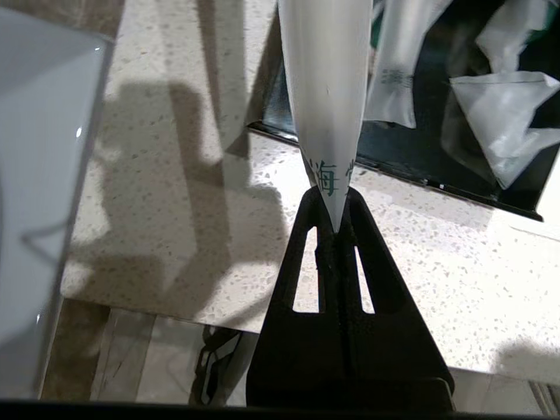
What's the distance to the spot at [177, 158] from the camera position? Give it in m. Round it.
Approx. 0.27 m.

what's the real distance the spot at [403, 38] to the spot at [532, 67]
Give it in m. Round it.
Approx. 0.10 m.

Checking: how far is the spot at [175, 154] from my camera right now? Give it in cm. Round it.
Approx. 27 cm.

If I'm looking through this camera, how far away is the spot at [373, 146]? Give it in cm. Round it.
Approx. 27 cm.

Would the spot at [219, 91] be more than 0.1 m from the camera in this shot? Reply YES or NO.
YES.

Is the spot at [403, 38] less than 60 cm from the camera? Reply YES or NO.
YES.

